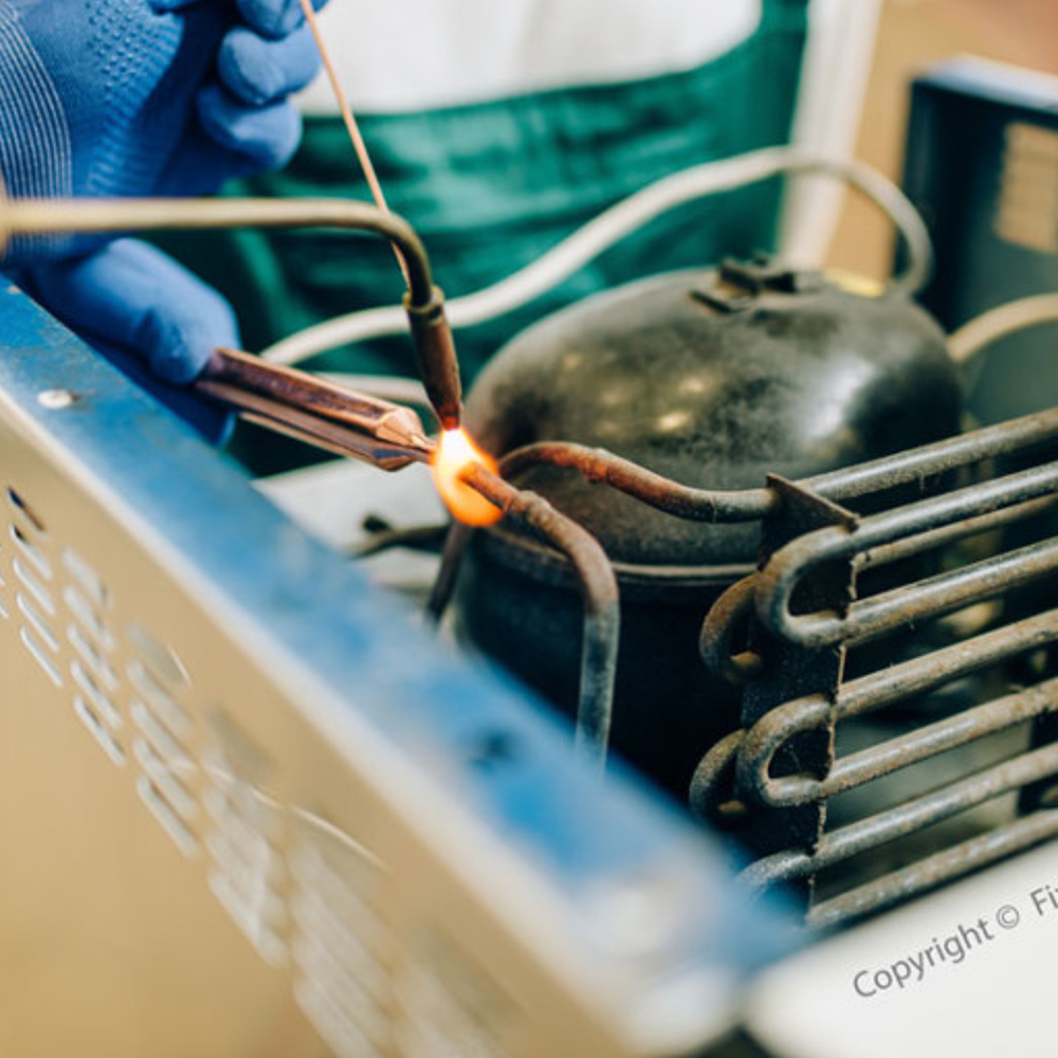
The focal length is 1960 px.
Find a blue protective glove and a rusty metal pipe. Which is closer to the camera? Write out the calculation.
Blue protective glove: pixel (127, 42), depth ≈ 70.4 cm
Rusty metal pipe: pixel (591, 595), depth ≈ 59.7 cm
Depths: 59.7 < 70.4
Answer: rusty metal pipe
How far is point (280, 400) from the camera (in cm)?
68.1
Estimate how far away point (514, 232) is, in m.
1.114
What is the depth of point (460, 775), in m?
0.464
